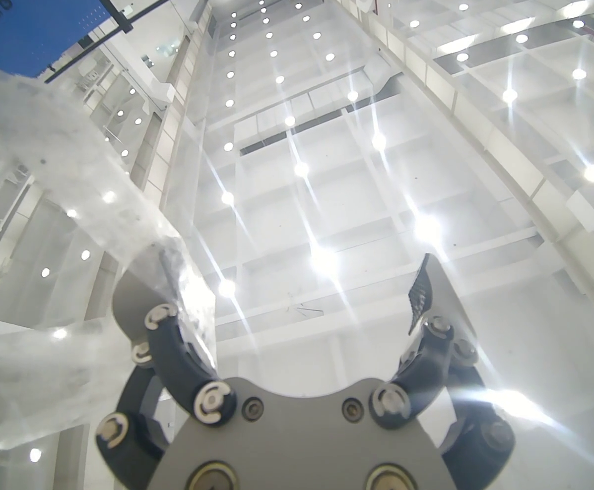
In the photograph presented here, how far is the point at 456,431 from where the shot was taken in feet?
0.21

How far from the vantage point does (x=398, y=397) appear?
0.199ft

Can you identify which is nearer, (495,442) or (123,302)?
(495,442)

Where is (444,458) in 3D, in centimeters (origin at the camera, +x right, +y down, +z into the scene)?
(4.1, 6.0, 6.0)

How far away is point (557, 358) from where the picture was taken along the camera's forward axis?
6.789 ft

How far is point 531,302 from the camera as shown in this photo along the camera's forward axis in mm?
2364

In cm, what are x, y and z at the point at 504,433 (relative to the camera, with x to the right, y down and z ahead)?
(5.7, 5.2, 5.8)

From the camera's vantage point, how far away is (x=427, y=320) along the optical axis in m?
0.08

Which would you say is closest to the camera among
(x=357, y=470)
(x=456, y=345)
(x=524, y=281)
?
(x=357, y=470)

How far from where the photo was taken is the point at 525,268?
251.1 centimetres

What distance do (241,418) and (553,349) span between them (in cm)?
347.4

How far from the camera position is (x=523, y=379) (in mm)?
2123

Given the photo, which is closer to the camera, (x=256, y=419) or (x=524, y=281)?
(x=256, y=419)

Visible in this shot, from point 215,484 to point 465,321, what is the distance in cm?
9.0

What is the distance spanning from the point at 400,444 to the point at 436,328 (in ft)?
0.13

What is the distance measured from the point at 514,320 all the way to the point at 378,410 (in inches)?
131.67

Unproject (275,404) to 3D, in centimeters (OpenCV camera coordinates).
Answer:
(-0.6, 4.2, 6.1)

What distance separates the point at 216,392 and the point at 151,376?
34 millimetres

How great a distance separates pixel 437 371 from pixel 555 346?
11.284 ft

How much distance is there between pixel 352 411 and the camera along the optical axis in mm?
62

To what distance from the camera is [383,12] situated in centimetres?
435.8

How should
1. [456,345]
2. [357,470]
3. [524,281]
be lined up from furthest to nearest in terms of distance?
1. [524,281]
2. [456,345]
3. [357,470]

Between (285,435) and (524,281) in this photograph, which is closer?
(285,435)
